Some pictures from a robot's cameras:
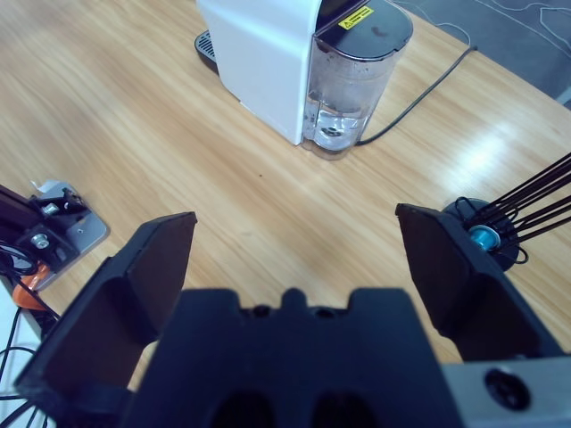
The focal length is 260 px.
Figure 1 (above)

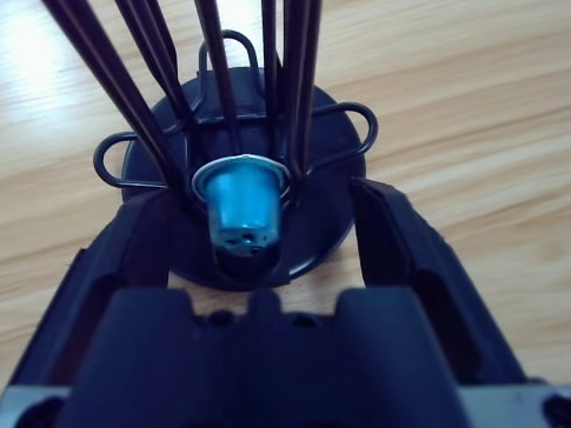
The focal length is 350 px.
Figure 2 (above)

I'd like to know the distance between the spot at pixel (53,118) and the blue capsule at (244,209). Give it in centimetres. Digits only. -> 13.1
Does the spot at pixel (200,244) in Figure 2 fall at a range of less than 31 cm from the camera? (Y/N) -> Y
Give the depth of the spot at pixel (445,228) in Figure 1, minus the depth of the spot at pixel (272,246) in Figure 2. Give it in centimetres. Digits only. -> -4.1
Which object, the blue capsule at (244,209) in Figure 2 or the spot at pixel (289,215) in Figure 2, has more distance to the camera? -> spot at pixel (289,215) in Figure 2
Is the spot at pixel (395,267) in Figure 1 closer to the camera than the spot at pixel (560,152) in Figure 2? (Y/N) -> N
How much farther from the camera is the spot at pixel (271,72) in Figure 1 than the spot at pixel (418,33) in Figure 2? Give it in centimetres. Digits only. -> 13.2
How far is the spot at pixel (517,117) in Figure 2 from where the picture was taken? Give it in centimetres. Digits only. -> 17.7
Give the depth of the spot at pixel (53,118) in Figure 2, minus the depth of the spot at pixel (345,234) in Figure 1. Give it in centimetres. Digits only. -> -18.8
